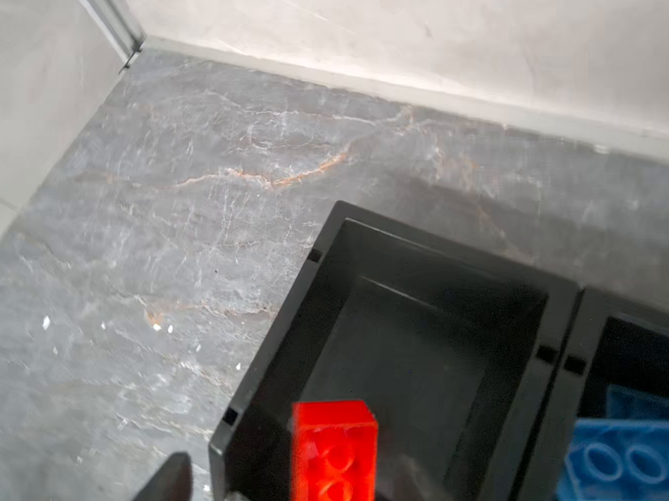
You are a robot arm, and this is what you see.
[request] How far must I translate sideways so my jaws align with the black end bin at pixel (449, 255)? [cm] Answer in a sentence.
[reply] The left/right displacement of the black end bin at pixel (449, 255) relative to the tool tip is 7.8 cm right.
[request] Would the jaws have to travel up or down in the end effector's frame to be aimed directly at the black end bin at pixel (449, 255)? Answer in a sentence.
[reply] In the tool frame, pointing straight at the black end bin at pixel (449, 255) requires the gripper to move up.
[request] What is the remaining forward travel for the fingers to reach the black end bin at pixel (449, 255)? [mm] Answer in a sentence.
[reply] The forward offset of the black end bin at pixel (449, 255) from the gripper's fingertips along the gripper's pointing direction is 89 mm.
